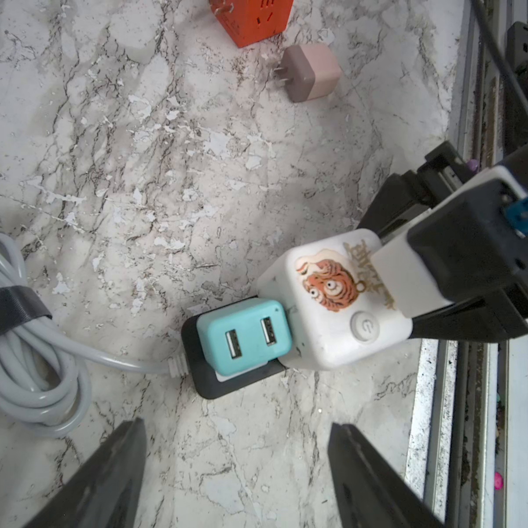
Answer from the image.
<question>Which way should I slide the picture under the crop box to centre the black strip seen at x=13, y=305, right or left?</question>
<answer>Right.</answer>
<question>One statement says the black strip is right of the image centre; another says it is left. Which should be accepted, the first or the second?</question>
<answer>The second.</answer>
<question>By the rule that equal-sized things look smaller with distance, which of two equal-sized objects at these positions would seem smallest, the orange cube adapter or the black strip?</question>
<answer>The orange cube adapter.</answer>
